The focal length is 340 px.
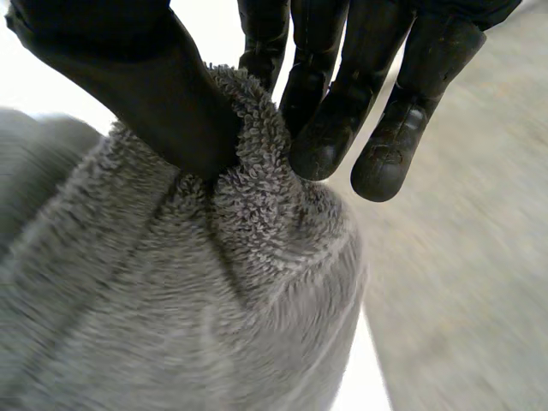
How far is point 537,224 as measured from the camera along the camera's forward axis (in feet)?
1.730

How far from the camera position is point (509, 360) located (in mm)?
493

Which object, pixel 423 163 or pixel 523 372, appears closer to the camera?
pixel 523 372

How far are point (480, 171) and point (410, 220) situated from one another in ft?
0.482

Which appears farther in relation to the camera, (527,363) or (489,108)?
(489,108)

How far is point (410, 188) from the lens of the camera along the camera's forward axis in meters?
0.651

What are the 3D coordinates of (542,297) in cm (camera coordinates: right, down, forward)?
(40.3, 14.1, 49.6)

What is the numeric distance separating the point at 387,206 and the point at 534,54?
1.248ft

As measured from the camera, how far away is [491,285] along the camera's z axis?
53.3cm

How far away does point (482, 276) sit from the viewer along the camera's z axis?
1.782 feet

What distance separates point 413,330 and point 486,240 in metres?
0.194

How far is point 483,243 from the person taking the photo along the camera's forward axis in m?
0.558

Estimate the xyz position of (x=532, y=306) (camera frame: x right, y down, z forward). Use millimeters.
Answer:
(390, 155, 499)

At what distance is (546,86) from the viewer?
58.4cm

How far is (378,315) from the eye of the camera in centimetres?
60.8

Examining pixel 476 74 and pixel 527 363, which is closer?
pixel 527 363

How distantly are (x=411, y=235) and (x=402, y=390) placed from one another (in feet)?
0.862

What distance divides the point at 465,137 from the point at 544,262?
0.820ft

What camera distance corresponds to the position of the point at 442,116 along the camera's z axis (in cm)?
66.6

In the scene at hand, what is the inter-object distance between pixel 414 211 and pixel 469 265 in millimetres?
131

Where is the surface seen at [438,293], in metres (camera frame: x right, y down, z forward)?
(0.284, 0.154, 0.568)
